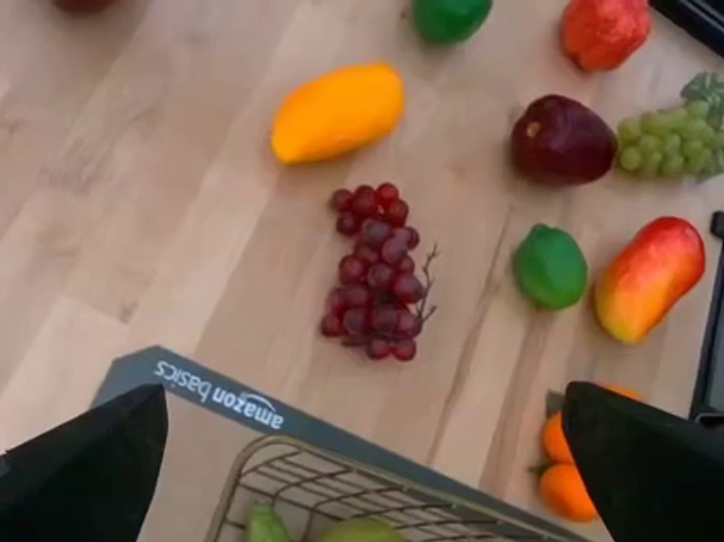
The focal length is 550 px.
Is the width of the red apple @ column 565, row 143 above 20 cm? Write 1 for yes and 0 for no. 0
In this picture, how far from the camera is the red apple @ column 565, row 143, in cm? 43.2
